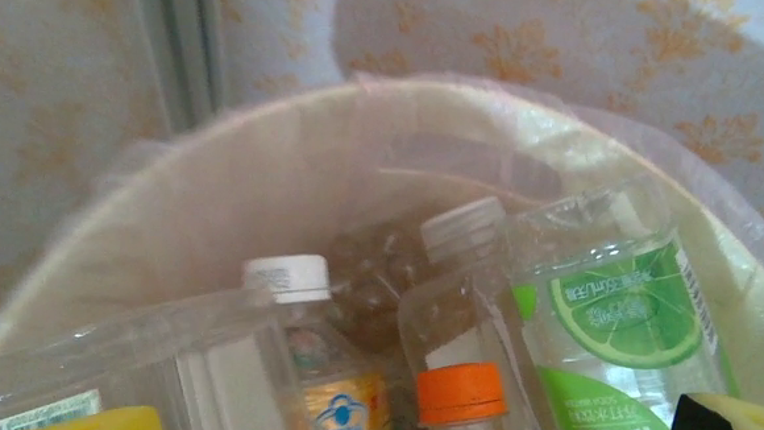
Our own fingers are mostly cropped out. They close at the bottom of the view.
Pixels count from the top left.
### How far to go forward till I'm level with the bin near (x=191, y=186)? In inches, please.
3.3 in

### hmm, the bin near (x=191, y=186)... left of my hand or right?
left

